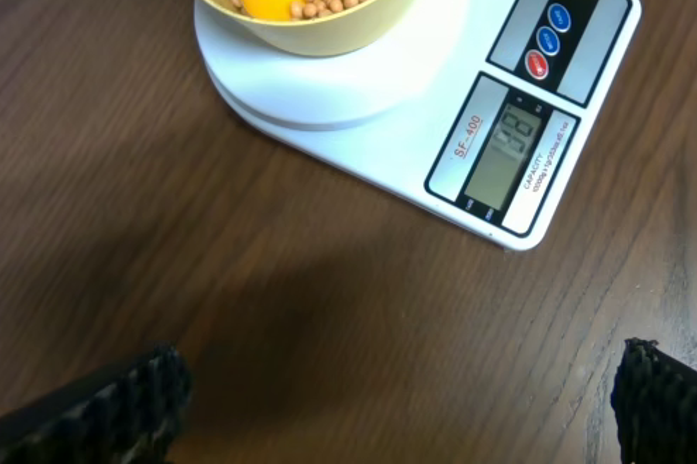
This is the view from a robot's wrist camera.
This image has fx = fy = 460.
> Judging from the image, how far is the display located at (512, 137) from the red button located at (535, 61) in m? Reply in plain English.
In the real scene, the display located at (512, 137) and the red button located at (535, 61) are separated by 0.042 m, point to point.
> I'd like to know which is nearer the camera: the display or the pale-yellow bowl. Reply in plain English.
The nearer to the camera, of the display and the pale-yellow bowl, is the pale-yellow bowl.
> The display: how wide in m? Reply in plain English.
In reality, the display is 0.019 m wide.
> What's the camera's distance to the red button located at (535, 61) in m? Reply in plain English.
From the viewpoint of this photo, the red button located at (535, 61) is 0.230 m away.
